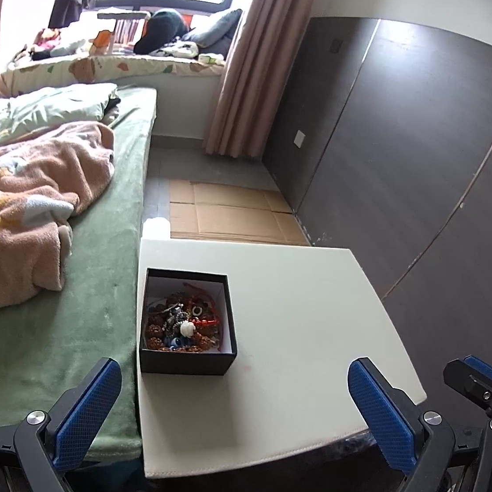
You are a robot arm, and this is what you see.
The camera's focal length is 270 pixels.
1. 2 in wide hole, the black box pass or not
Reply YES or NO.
NO
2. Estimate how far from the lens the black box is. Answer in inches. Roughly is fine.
13 in
